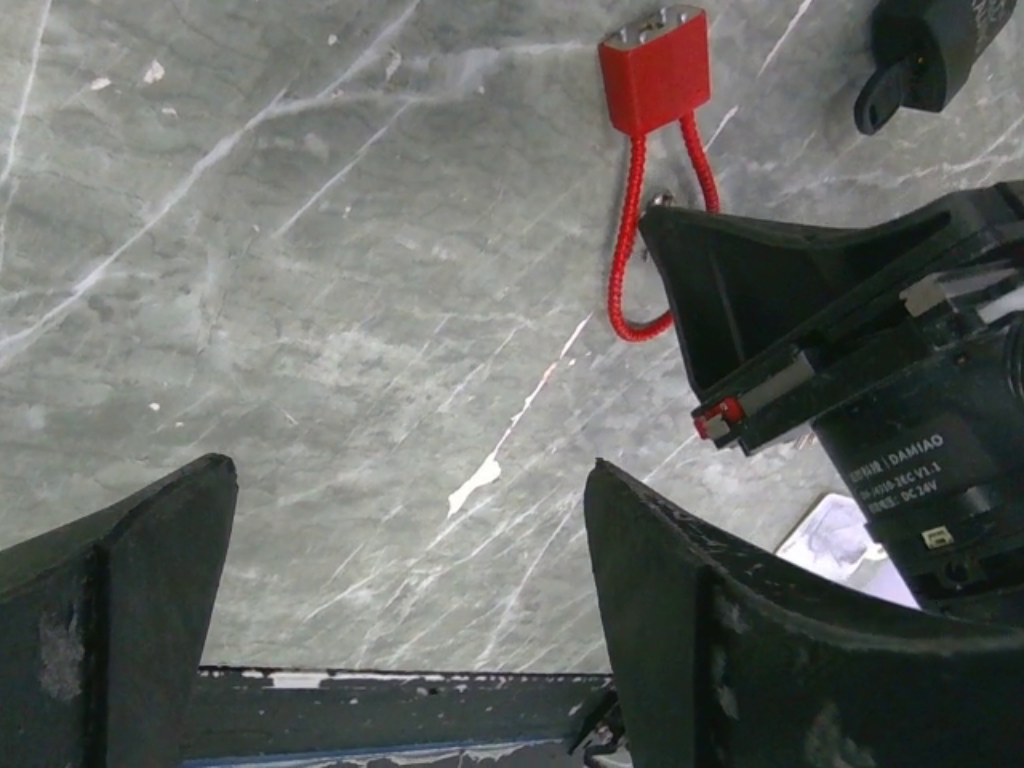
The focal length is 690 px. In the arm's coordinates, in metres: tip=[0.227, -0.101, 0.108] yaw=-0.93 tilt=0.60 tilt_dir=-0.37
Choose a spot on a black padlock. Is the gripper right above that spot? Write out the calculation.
Black padlock: at (930, 32)
Going straight down, the gripper lands at: (263, 290)
Error right in the picture ≈ 0.266 m
Error up in the picture ≈ 0.067 m
Picture right, in the arm's axes = (cos(yaw), sin(yaw)) = (cos(-0.93), sin(-0.93)) = (0.598, -0.802)
Picture up, in the arm's axes = (-sin(yaw), cos(yaw)) = (0.802, 0.598)
Move = error right × picture right + error up × picture up = 0.266 × (0.598, -0.802) + 0.067 × (0.802, 0.598) = (0.213, -0.173) m
Goal = tip + move = (0.227, -0.101) + (0.213, -0.173) = (0.440, -0.274) m
Length of the move = √(0.213² + (-0.173)²) = 0.274 m
Lined up (within 0.02 m)? 0.274 ≥ 0.02, so no
